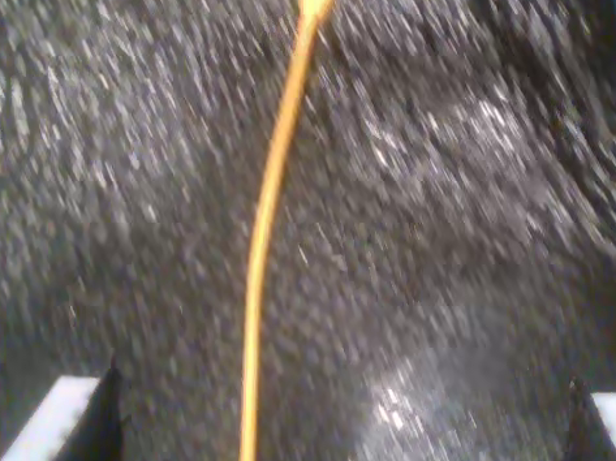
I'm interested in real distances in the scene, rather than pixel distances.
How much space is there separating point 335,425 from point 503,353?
0.272 ft

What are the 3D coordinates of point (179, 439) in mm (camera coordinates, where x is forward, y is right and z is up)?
(362, -57, -93)

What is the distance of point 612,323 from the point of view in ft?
1.188

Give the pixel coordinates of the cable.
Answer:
(265, 228)

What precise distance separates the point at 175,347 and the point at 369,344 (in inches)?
3.43

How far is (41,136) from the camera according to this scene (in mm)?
360

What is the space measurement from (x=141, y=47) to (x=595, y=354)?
24.9cm

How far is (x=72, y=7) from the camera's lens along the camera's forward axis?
0.358 m

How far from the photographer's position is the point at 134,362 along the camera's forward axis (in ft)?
1.187

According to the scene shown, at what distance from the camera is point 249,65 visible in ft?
1.178

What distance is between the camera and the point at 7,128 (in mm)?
360

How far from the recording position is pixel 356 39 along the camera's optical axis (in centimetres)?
35.8

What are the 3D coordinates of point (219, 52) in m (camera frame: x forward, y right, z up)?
(0.359, -0.040, 0.080)

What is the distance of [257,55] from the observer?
35.9 centimetres

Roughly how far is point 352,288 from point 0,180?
0.535ft
